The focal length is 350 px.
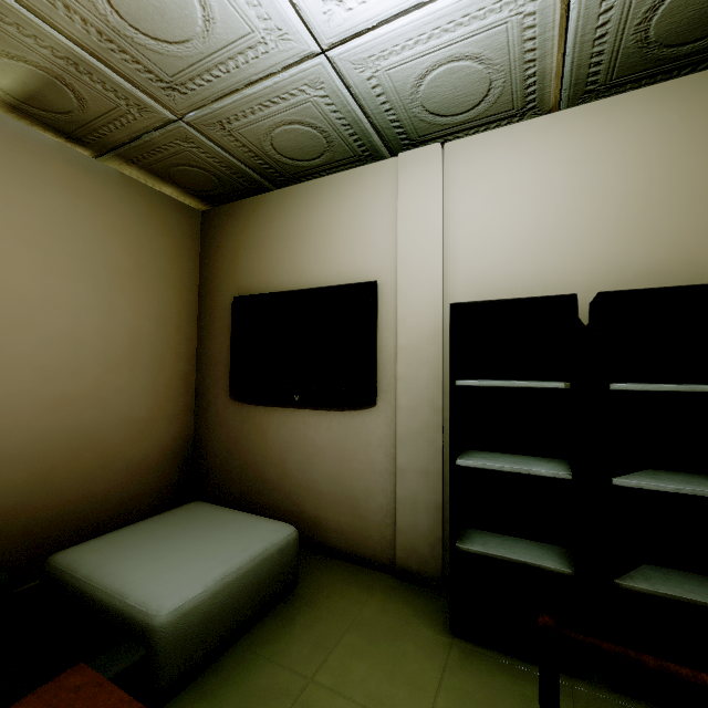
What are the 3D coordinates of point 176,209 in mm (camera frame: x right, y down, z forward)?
(-1546, -1257, 3082)

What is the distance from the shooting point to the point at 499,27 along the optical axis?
1.52 metres

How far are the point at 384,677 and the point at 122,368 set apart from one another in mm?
2540

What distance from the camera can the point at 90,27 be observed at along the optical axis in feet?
5.06

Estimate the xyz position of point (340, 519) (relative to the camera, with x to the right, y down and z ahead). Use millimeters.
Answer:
(-97, 1163, 2490)

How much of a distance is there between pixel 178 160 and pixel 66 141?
0.66 m

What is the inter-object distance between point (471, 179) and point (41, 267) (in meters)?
2.75

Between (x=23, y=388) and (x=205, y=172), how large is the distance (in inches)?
74.0

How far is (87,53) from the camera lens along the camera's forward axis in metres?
1.67

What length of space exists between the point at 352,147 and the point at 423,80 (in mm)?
657

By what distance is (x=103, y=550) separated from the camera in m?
1.82

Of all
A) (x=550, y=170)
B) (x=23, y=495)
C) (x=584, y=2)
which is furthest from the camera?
(x=23, y=495)

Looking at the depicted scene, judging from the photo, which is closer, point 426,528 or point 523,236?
point 523,236

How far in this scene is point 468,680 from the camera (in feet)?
4.99

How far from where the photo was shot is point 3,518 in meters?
2.06

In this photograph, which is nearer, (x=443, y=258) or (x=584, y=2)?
(x=584, y=2)

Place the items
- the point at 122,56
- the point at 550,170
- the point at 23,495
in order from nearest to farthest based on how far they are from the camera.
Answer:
the point at 122,56 < the point at 550,170 < the point at 23,495

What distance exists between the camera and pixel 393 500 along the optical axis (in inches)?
91.4

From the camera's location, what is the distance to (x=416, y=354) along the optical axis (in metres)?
2.28

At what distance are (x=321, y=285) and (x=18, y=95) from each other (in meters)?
1.97

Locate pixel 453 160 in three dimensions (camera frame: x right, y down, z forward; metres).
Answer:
(0.63, -1.23, 2.26)

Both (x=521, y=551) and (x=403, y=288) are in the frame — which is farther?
(x=403, y=288)

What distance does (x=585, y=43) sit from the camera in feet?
5.21
